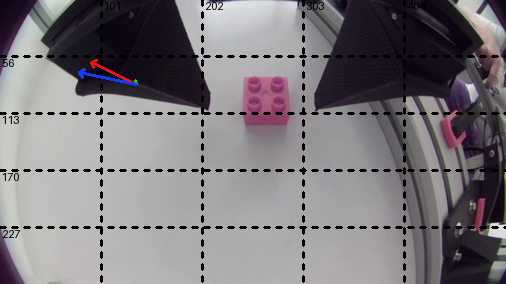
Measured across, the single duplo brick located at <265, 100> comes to 1.2 inches.
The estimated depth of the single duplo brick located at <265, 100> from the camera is 4.6 inches.
